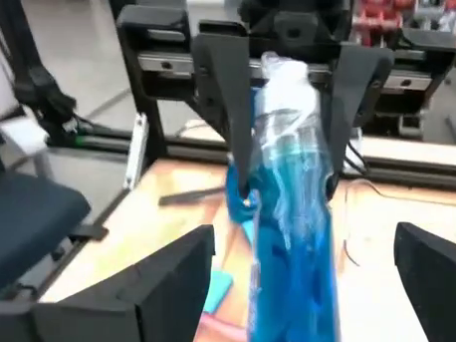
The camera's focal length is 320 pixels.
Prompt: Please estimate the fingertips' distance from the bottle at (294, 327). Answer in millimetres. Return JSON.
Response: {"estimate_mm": 31}

